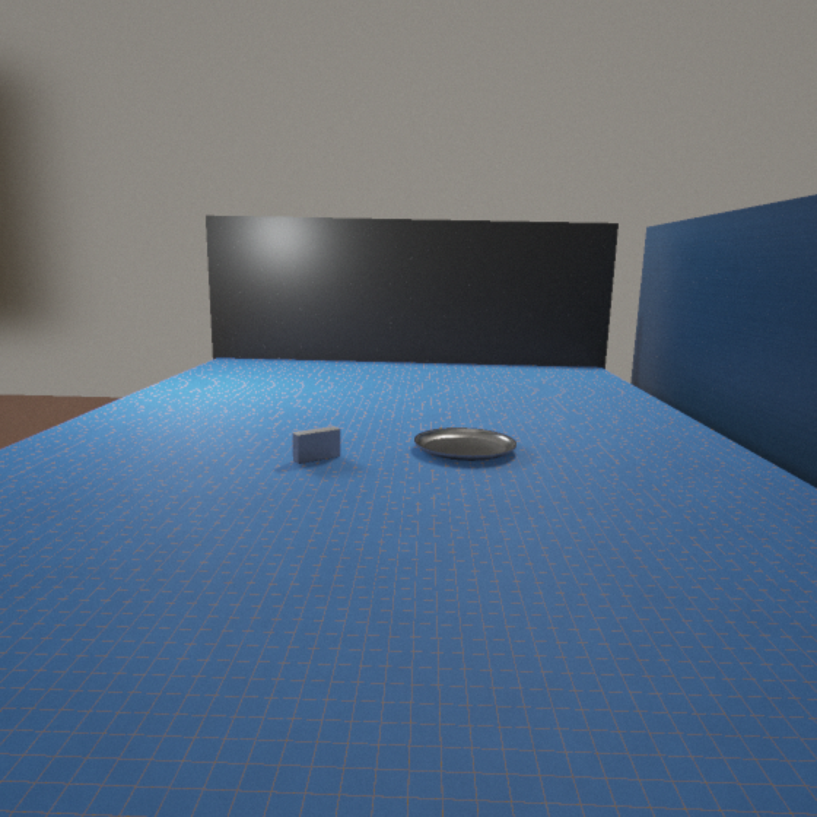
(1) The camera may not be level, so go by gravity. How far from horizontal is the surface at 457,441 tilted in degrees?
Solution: 2
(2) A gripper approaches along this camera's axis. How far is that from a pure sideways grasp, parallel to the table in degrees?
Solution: 13
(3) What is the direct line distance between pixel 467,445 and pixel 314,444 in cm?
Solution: 22.3
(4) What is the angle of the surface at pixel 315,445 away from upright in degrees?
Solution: 0
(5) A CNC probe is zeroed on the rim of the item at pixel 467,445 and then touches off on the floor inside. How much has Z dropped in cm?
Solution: 1.0
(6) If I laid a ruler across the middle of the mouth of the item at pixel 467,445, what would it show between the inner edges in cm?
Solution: 13.8
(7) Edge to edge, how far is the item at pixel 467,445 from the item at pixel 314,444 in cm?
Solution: 10.5
